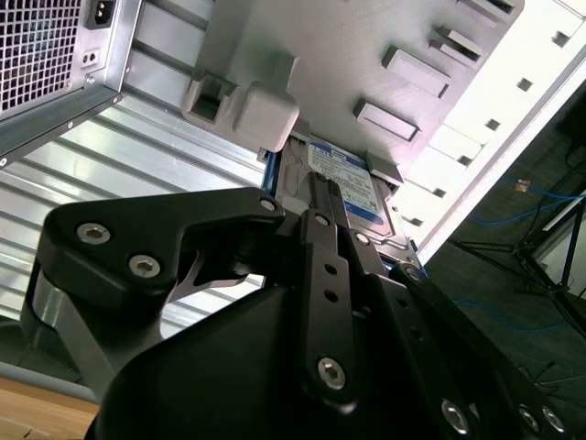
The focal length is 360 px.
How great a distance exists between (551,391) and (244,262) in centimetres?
234.0

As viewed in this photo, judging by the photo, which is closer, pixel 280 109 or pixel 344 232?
pixel 344 232

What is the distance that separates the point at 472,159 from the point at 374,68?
13.5 cm

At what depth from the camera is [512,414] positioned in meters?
0.078

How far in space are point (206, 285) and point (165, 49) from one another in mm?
270

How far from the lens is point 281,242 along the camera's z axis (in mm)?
116

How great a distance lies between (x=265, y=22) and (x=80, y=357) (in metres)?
0.285

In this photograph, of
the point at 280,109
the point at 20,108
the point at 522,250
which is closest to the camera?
the point at 280,109

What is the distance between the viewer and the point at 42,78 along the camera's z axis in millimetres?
226

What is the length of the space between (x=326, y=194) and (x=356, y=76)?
19.8 cm

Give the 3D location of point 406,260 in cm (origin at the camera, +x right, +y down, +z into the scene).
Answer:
(7.0, 2.6, 22.2)

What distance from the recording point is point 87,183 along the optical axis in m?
0.379

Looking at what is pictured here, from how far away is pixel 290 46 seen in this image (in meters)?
0.297

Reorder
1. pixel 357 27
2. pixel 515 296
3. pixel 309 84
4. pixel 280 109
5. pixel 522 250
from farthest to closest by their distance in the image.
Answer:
pixel 515 296
pixel 522 250
pixel 309 84
pixel 357 27
pixel 280 109

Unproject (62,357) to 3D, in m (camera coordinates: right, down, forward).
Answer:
(-0.052, 0.032, 0.081)

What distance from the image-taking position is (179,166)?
1.196ft

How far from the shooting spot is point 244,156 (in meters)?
0.356

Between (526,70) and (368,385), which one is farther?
(526,70)

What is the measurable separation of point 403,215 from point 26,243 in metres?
0.436

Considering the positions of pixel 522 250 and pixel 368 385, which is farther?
pixel 522 250

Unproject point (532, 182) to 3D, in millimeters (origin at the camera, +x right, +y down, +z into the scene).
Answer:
(823, -120, 1230)

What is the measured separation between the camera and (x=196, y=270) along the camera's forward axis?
102 mm

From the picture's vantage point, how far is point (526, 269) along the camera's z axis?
1.216 meters
